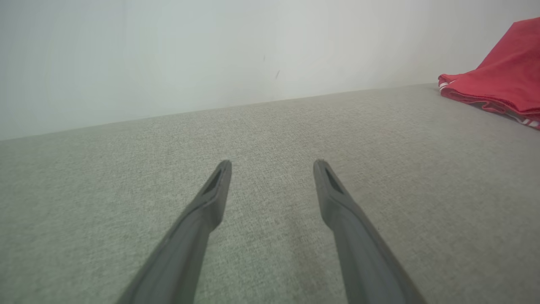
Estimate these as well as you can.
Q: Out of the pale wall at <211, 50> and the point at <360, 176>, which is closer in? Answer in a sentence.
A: That's the point at <360, 176>.
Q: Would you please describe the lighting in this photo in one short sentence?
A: The lighting is soft and fairly even, with slightly darker corners.
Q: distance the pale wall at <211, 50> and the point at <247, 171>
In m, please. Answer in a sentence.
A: I get 0.326 m.
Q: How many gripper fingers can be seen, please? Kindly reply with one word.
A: Two
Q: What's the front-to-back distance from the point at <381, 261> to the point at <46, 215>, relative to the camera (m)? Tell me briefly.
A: Approximately 0.060 m.
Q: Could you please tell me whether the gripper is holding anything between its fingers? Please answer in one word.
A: No
